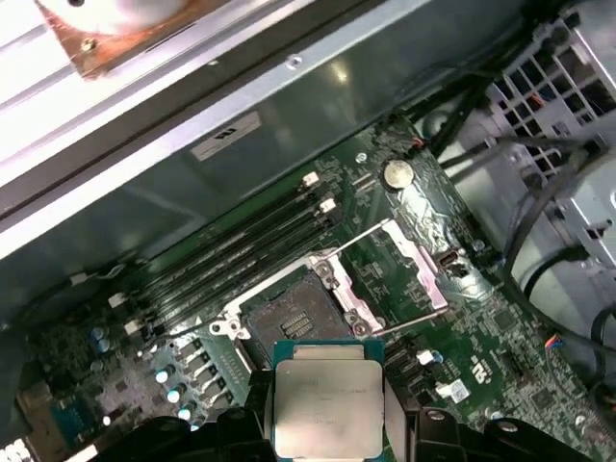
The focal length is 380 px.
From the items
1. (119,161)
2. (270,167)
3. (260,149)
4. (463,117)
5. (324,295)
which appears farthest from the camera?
(463,117)

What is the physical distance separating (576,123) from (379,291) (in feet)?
0.510

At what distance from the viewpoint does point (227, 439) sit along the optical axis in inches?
3.87

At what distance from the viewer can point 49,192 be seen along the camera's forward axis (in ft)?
0.371

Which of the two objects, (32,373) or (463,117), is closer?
(32,373)

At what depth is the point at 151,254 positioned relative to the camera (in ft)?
0.847

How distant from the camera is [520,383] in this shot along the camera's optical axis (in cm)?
25.4

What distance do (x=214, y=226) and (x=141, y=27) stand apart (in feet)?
0.521

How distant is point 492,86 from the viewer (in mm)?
269

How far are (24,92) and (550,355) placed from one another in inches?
16.76

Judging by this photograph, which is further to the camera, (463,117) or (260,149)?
(463,117)

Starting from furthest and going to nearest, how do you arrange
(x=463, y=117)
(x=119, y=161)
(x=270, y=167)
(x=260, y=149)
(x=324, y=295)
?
(x=463, y=117) → (x=324, y=295) → (x=270, y=167) → (x=260, y=149) → (x=119, y=161)

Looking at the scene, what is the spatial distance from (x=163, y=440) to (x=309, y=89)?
13.4 cm

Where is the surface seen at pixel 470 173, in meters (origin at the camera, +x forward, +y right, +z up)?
(0.282, 0.121, 0.045)

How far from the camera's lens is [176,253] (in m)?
0.261

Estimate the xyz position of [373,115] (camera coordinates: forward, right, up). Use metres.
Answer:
(0.258, 0.046, 0.081)

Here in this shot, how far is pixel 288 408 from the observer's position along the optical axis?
14.9 centimetres

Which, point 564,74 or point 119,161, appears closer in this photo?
point 119,161

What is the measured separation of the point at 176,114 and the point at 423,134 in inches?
8.52

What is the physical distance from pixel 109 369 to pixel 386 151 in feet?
0.790

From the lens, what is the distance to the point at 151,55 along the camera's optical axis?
28.9cm

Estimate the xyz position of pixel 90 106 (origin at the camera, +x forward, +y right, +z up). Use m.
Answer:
(0.286, -0.162, 0.097)

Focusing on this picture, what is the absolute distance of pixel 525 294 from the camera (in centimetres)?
26.6
